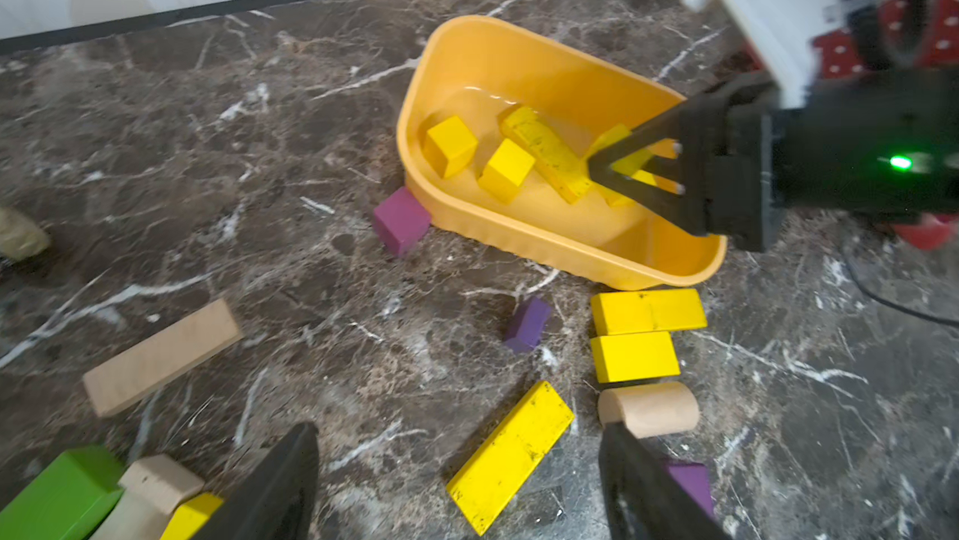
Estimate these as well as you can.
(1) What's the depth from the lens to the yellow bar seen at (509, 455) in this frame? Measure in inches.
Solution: 9.4 inches
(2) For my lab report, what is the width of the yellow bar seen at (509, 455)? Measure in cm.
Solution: 3.4 centimetres
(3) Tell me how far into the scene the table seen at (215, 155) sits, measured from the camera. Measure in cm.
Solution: 28.2 centimetres
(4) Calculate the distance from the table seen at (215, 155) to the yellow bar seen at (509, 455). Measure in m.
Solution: 0.285 metres
